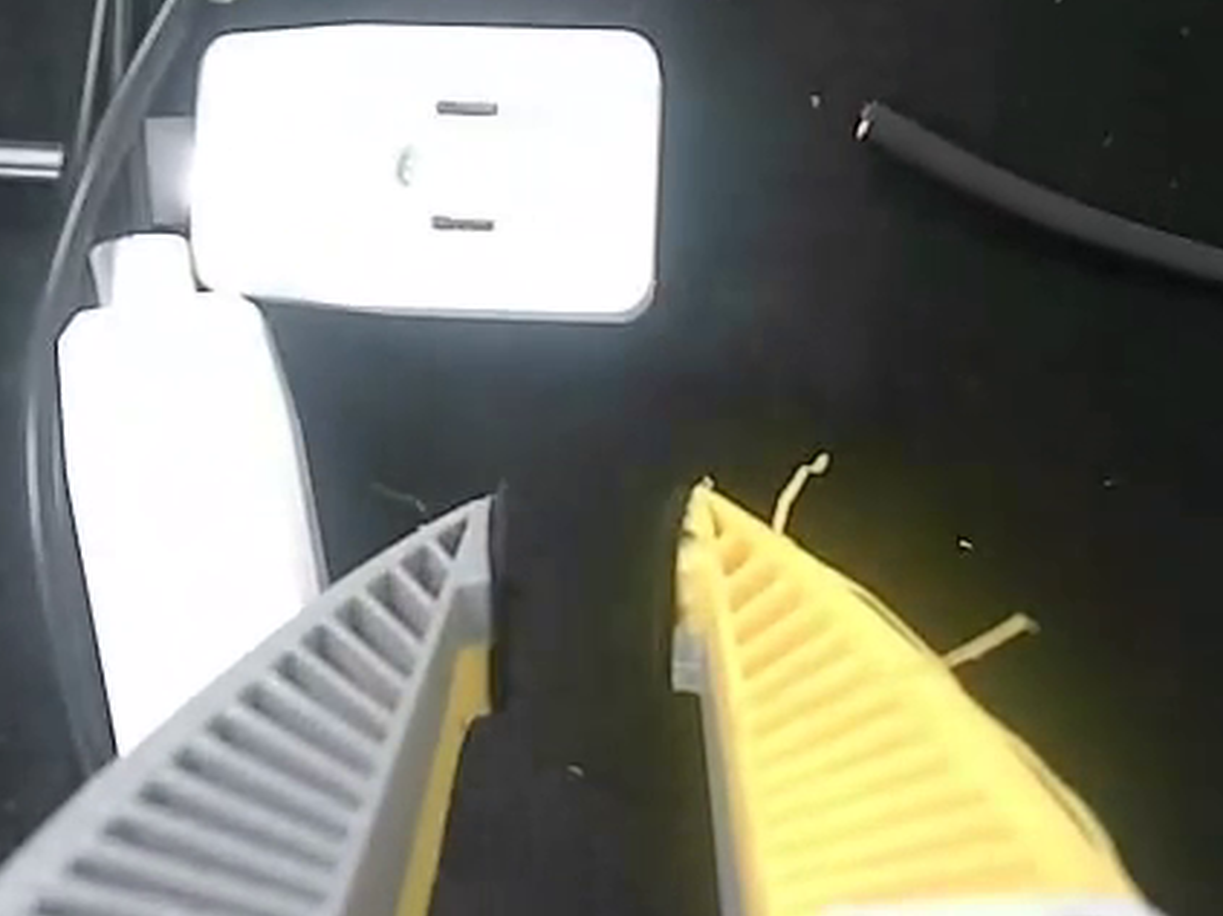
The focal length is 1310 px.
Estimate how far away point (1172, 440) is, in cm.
16.2
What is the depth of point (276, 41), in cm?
13.9
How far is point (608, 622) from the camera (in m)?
0.16
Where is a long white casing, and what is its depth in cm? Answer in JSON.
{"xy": [183, 504], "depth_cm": 12.8}
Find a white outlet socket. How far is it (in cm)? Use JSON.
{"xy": [426, 171], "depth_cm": 13.9}
